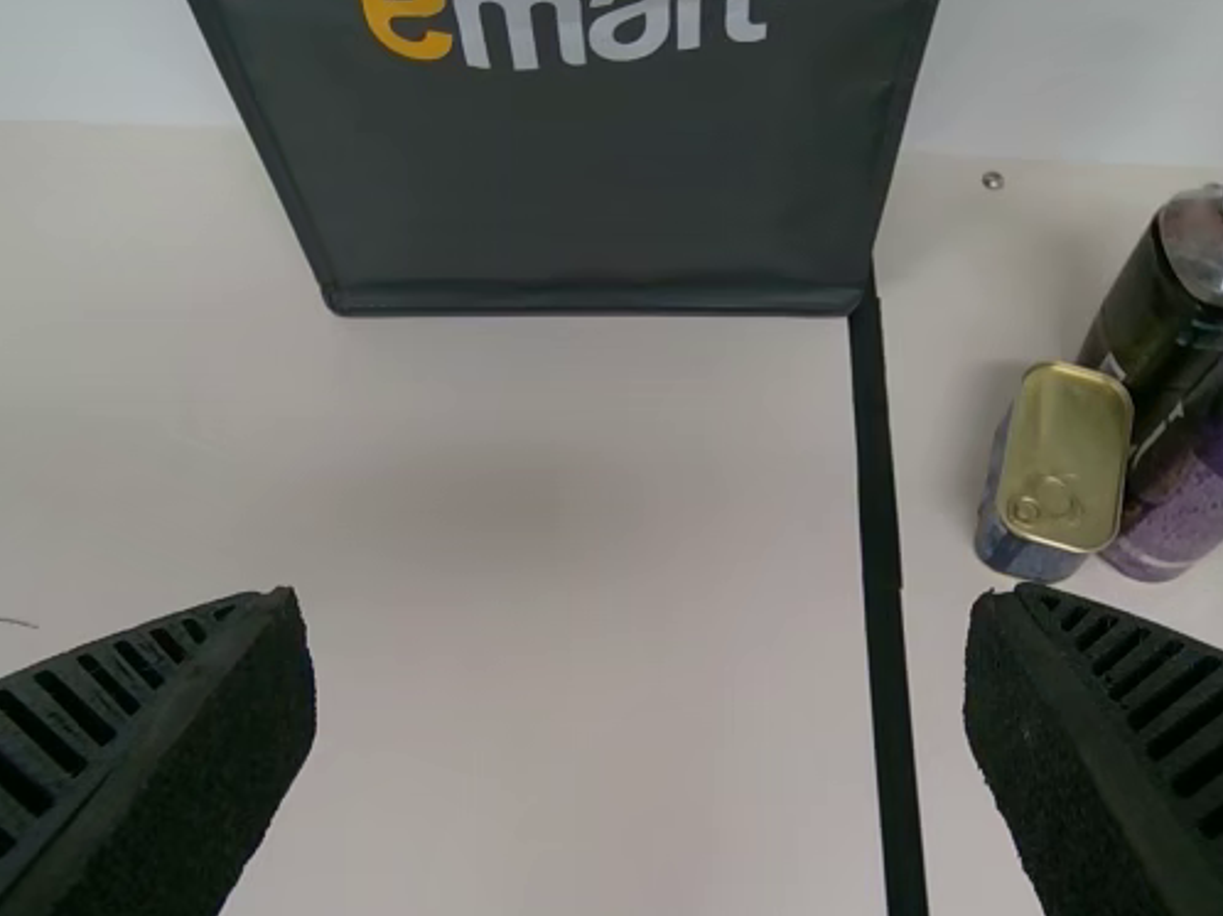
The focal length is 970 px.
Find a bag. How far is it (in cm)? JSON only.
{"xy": [507, 136], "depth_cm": 40.1}
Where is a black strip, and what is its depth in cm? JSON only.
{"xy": [873, 443], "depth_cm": 50.6}
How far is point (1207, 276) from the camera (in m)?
0.405
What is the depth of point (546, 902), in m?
0.403
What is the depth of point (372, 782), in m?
0.421
